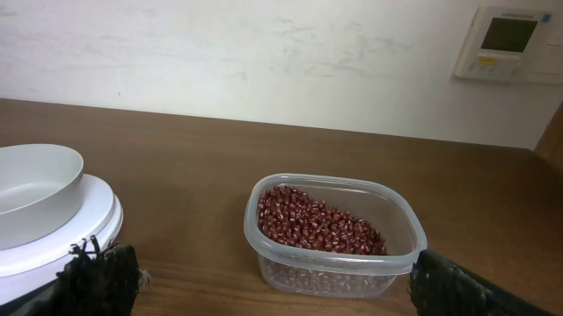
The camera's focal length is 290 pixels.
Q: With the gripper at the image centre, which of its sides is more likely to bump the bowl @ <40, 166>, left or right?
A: Left
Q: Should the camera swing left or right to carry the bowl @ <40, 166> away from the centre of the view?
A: Right
